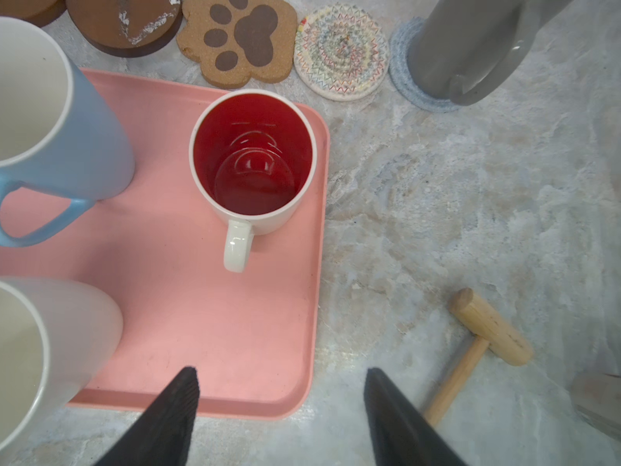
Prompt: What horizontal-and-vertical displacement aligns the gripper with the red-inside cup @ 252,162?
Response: 3.1 centimeters left, 3.5 centimeters up

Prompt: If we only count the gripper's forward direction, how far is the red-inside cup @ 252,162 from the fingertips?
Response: 17.9 centimeters

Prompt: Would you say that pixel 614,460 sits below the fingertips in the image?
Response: yes

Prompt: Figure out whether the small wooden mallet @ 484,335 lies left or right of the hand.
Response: right

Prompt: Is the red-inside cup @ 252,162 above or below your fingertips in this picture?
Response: above

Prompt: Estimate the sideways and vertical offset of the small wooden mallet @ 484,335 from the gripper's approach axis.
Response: 18.4 centimeters right, 9.9 centimeters down

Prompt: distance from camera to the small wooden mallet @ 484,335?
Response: 24.1 centimeters

